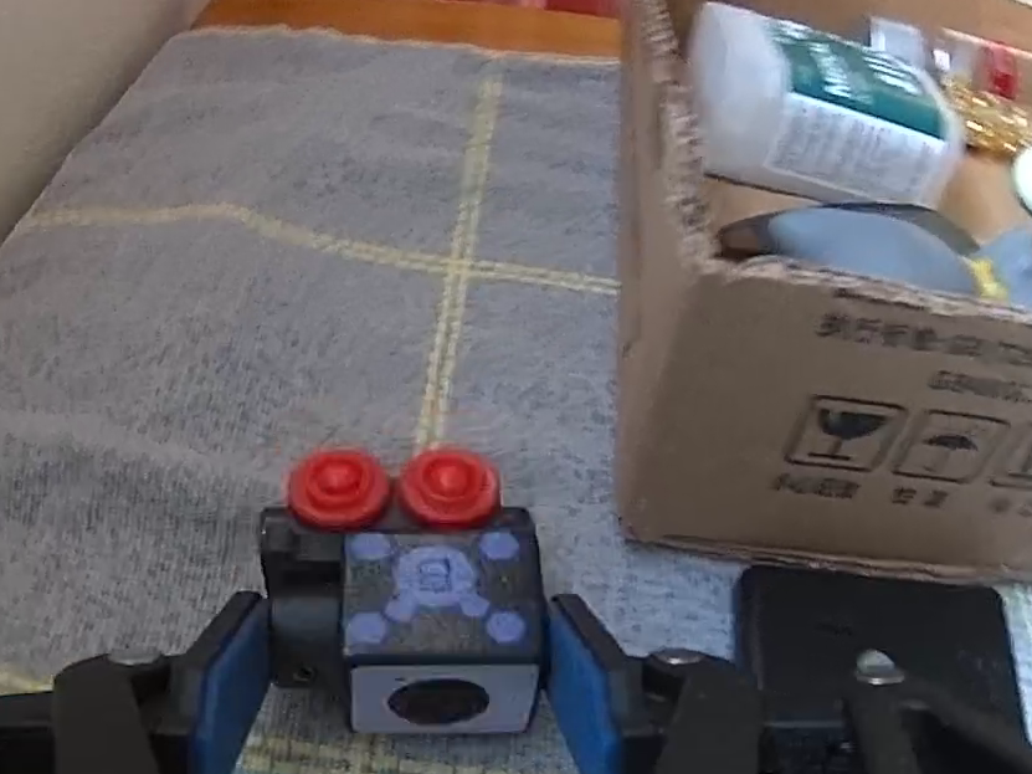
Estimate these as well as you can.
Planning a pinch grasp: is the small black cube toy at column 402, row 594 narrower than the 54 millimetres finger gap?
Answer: yes
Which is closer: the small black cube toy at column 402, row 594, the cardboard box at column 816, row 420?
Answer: the small black cube toy
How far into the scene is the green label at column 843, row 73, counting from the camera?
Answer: 249 millimetres
